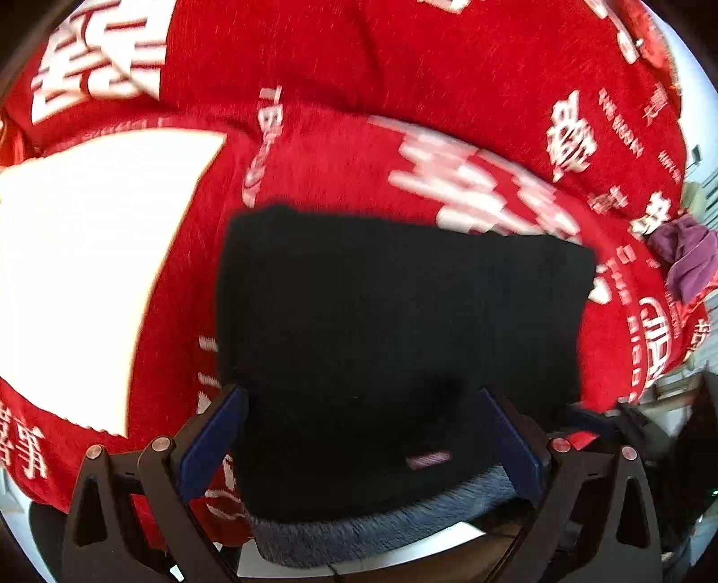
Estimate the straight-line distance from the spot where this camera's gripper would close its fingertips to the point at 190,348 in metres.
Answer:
0.129

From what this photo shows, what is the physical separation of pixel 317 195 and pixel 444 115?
27.0 cm

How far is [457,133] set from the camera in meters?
0.370

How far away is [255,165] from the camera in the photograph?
27.8 cm

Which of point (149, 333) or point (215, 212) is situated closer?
point (149, 333)

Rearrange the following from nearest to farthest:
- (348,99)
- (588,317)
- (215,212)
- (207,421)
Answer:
(207,421) < (215,212) < (588,317) < (348,99)

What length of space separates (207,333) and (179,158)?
0.699 feet

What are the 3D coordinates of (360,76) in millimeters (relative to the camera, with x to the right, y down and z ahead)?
(-2, -325, 296)

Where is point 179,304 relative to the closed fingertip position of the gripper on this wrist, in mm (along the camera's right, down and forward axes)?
(-138, -35, 48)

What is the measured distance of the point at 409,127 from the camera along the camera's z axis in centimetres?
37.9

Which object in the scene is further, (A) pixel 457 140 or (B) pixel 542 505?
(A) pixel 457 140

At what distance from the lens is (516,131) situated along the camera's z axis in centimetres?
34.4

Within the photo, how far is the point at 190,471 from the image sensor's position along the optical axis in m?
0.060

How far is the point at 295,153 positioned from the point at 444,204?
182 millimetres

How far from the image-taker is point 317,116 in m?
0.310

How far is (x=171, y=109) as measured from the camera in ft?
0.888

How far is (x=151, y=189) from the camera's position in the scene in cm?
20.2

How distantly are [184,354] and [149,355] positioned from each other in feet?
0.095

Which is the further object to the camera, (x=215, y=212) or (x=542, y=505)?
(x=215, y=212)

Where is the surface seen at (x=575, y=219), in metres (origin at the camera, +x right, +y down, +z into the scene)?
(0.419, -0.167, 0.401)

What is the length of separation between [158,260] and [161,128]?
256 millimetres

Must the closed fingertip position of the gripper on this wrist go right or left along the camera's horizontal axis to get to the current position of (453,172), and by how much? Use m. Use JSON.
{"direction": "right", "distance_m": 0.123}

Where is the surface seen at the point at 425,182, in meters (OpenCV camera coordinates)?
(0.074, -0.141, 0.291)

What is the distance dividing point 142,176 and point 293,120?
8.21 inches

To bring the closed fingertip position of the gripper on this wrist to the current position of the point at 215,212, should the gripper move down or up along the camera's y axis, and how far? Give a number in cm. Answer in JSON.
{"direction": "up", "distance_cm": 12.2}

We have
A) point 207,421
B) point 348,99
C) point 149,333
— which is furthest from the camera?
point 348,99

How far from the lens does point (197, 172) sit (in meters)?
0.229
